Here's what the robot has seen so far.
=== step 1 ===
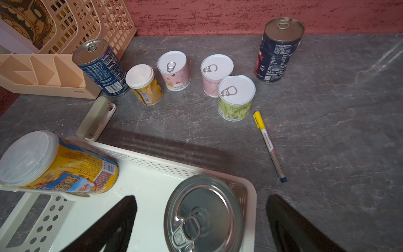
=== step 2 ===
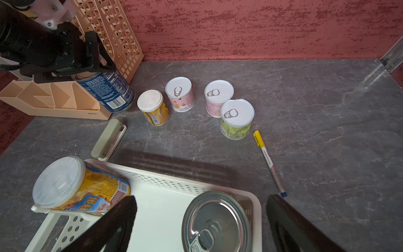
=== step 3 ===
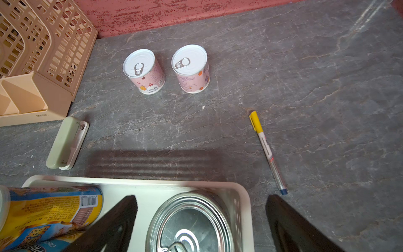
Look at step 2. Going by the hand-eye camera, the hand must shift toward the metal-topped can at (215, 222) down.
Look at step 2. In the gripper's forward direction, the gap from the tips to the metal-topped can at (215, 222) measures 47 mm.
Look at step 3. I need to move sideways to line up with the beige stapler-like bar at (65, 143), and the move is 280 mm left.
